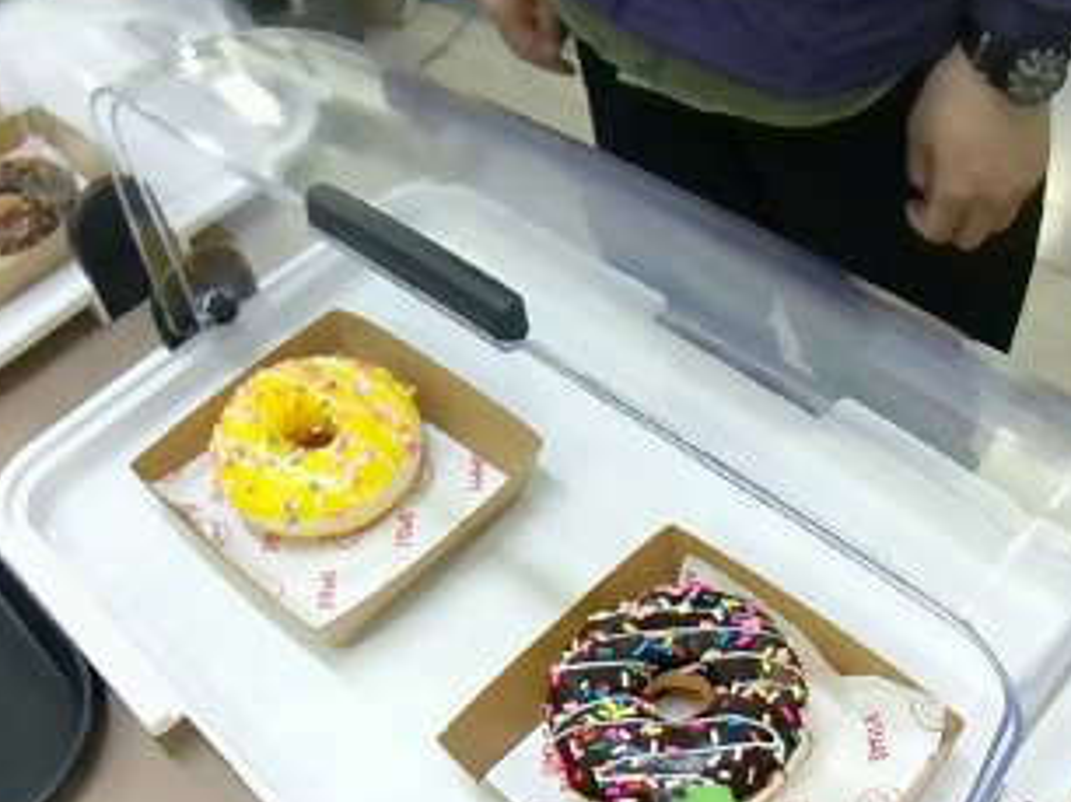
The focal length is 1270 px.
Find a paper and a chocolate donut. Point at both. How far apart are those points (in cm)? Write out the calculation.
Paper: at (316, 579), depth ≈ 53.1 cm
Chocolate donut: at (698, 642), depth ≈ 43.7 cm
Gap across the image ≈ 14.1 cm
Depth gap = 53.1 − 43.7 = 9.4 cm
Distance = √(gap across the image² + depth gap²) = √(14.1² + 9.4²) = 16.9 cm
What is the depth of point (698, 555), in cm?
47.7
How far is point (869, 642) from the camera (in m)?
0.46
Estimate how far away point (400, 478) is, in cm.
54.0
